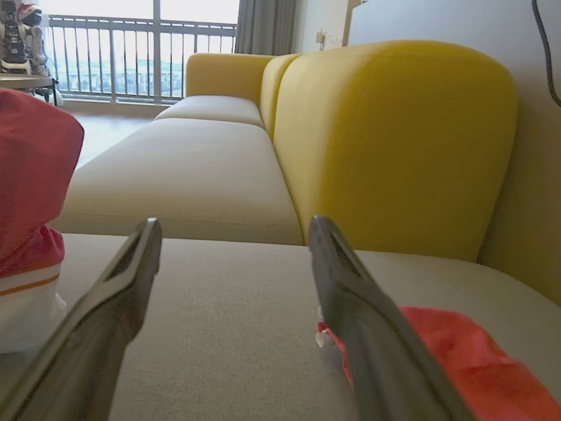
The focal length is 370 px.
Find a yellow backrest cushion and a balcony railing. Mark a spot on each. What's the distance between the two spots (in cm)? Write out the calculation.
Yellow backrest cushion: pixel (396, 109), depth ≈ 60.8 cm
Balcony railing: pixel (106, 67), depth ≈ 412.2 cm
Difference across the image ≈ 210.5 cm
Depth difference = 412.2 - 60.8 = 351.4 cm
Distance = √(difference across the image² + depth difference²) = √(210.5² + 351.4²) = 409.6 cm
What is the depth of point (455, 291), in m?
0.46
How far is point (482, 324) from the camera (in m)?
0.39
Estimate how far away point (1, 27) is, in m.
2.71
